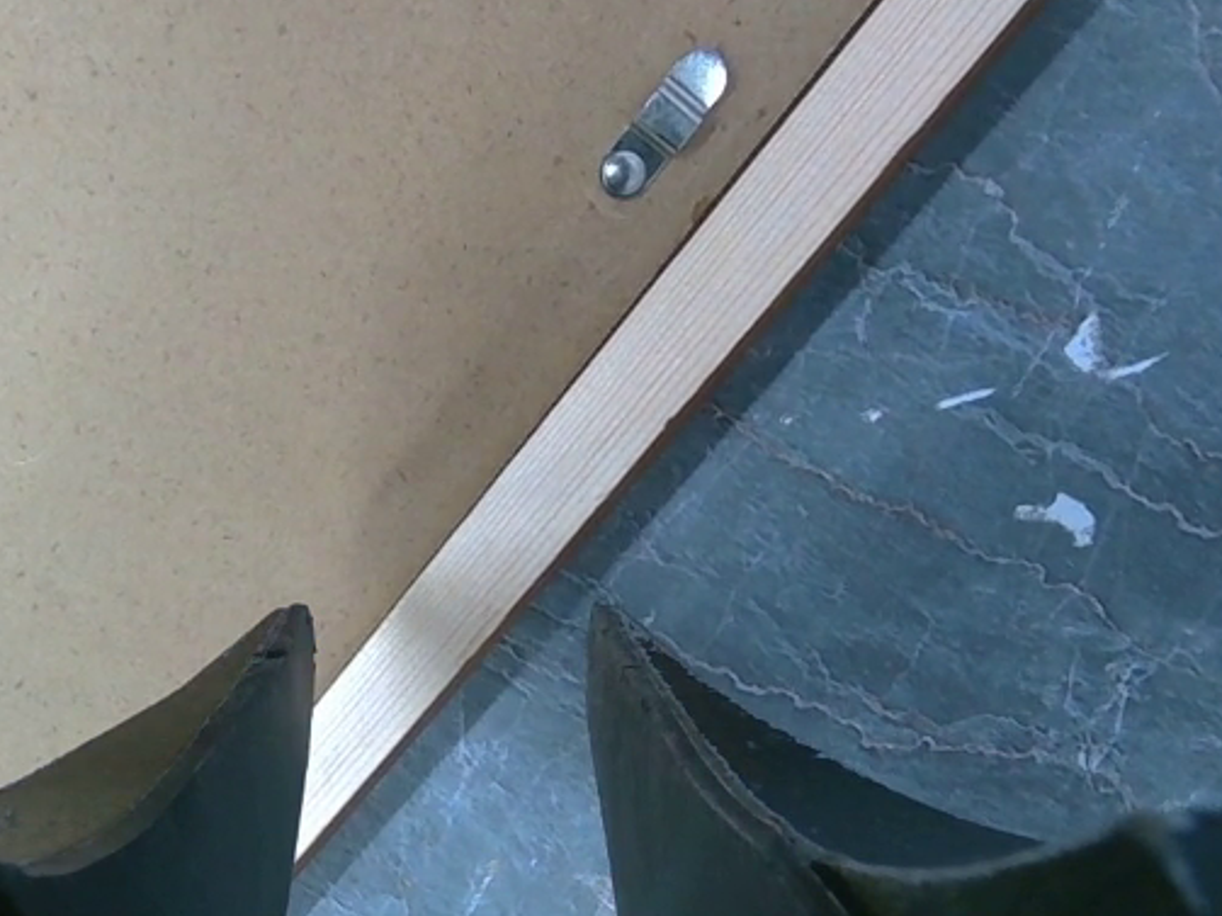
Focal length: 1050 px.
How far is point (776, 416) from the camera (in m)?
0.167
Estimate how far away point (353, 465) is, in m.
0.181
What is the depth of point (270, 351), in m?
0.181
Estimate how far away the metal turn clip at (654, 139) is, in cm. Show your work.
Actual size ≈ 2.5 cm
Opposite edges: (612, 196), (718, 54)
Apparent size = √((718 - 612)² + (196 - 54)²) = 177 px
Distance from the camera = focal length · actual size / apparent size = 1050 · 2.5 / 177 = 14.8 cm
